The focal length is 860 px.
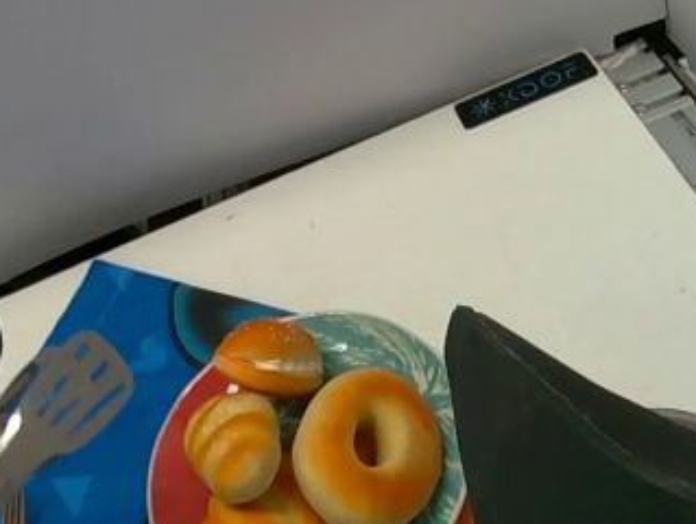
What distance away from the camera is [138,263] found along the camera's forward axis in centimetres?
72.7

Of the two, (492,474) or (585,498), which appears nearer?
(585,498)

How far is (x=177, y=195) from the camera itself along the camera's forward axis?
75.8cm

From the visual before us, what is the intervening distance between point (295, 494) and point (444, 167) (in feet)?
0.988

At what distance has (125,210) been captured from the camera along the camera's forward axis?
760 millimetres

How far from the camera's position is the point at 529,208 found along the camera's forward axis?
628mm

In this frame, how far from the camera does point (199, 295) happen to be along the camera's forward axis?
0.677m

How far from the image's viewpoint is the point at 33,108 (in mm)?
656

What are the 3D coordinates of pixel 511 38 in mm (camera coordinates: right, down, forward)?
(128, -177, 687)

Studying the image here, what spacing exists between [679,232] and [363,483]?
10.73 inches

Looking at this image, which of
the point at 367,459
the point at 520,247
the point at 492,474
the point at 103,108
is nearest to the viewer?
the point at 492,474

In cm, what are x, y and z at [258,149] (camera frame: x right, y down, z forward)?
(-7.8, -9.7, 73.4)

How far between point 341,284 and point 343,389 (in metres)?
0.157

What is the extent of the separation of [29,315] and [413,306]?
1.160 feet

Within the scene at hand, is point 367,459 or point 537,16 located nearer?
point 367,459

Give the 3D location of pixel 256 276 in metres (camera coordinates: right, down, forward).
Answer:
(-0.073, 0.011, 0.674)

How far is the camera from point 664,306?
547 millimetres

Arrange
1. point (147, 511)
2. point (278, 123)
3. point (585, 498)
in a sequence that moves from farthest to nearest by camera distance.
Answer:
point (278, 123) > point (147, 511) > point (585, 498)

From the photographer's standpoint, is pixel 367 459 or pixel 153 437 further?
pixel 153 437

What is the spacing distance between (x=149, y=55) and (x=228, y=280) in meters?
0.187

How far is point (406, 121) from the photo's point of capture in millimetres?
737

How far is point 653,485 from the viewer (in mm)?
81

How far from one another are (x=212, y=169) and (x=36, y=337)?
8.35 inches
